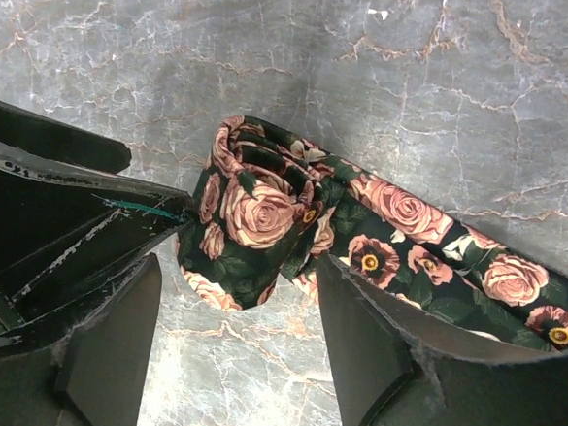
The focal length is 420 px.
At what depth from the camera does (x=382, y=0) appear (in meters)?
0.187

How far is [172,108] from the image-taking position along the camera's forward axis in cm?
24.6

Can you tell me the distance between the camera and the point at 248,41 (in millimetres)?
219

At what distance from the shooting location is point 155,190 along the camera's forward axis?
157mm

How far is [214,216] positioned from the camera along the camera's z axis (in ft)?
0.530

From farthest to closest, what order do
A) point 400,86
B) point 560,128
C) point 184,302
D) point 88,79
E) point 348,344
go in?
1. point 88,79
2. point 184,302
3. point 400,86
4. point 560,128
5. point 348,344

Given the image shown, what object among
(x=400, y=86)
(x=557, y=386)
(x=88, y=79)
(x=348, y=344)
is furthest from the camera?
(x=88, y=79)

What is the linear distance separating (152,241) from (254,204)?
0.158 feet

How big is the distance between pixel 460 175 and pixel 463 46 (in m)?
0.051

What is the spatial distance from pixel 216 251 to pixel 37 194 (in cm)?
6.5

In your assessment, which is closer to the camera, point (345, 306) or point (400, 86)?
point (345, 306)

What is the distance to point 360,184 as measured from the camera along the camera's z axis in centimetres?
19.1

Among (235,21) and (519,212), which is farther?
(235,21)

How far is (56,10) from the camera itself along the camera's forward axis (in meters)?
0.292

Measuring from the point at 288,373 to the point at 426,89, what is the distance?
0.151m

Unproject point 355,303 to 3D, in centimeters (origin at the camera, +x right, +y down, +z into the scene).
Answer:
(1.7, 2.1, 10.2)

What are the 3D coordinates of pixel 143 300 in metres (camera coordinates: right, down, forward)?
(-0.041, 0.026, 0.119)

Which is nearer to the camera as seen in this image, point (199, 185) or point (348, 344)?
point (348, 344)

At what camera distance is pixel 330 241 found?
194 mm

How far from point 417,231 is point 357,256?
0.027 metres

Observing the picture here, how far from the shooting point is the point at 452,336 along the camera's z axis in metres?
0.082

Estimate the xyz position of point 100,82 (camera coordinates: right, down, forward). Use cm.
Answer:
(-12.5, -8.9, 27.4)

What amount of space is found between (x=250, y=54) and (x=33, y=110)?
204 millimetres
